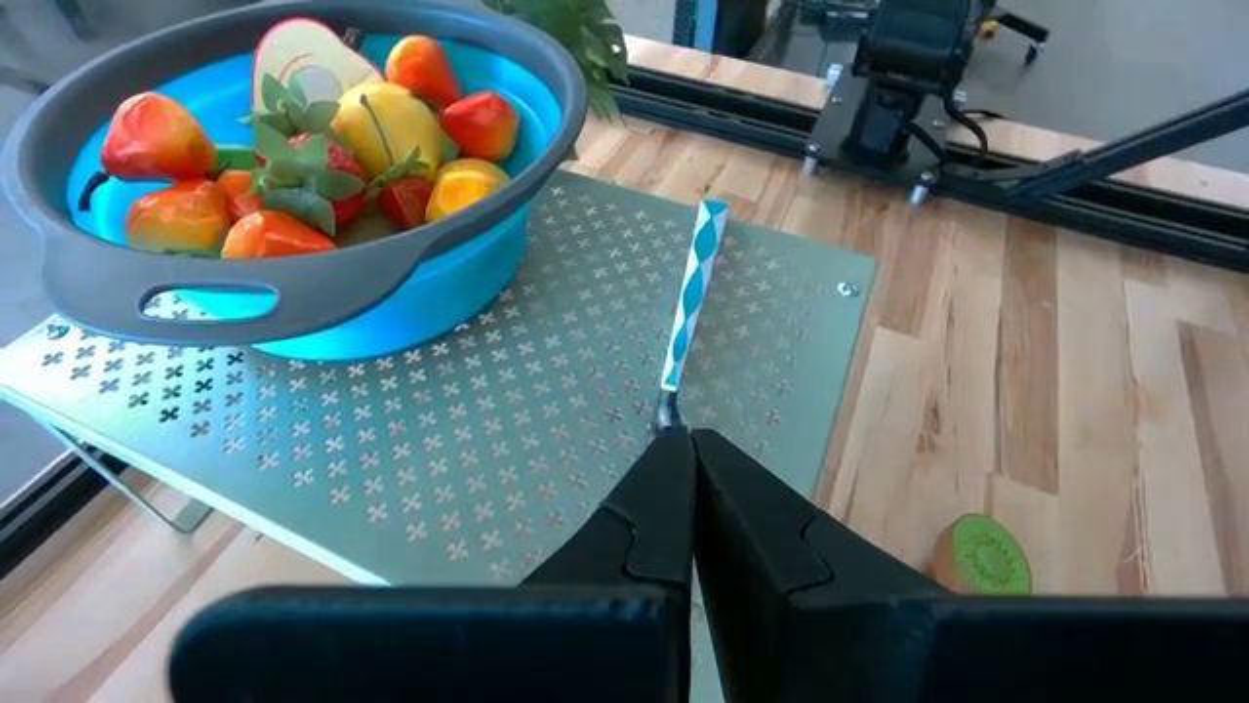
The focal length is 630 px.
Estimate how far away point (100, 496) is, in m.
0.377
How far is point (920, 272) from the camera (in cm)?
53.1
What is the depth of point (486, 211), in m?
0.196
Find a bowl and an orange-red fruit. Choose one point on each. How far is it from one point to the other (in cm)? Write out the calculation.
Bowl: pixel (344, 303), depth ≈ 16.7 cm
Orange-red fruit: pixel (479, 118), depth ≈ 27.6 cm
Gap in the image plane ≈ 9.1 cm
Depth gap = 27.6 - 16.7 = 10.9 cm
Total distance = √(gap in the image plane² + depth gap²) = √(9.1² + 10.9²) = 14.2 cm
